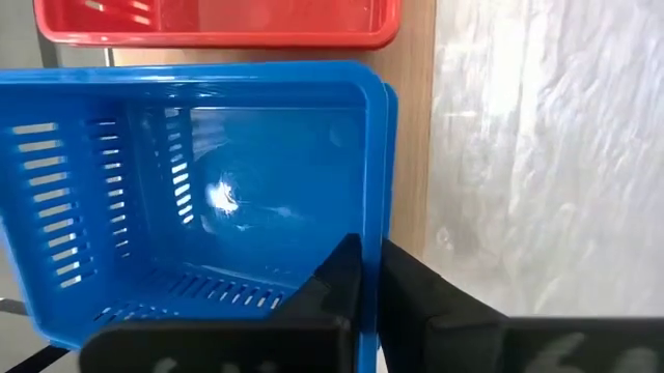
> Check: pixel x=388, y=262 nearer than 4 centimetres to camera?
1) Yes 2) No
2
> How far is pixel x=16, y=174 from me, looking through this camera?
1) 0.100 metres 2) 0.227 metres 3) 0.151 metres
3
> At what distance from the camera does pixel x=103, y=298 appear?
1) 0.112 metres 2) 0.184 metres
2
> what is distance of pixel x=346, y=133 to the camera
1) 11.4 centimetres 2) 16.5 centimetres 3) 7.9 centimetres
2
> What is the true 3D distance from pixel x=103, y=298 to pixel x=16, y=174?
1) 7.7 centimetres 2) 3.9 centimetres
1
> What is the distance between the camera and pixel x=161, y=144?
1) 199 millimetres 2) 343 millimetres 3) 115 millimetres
1
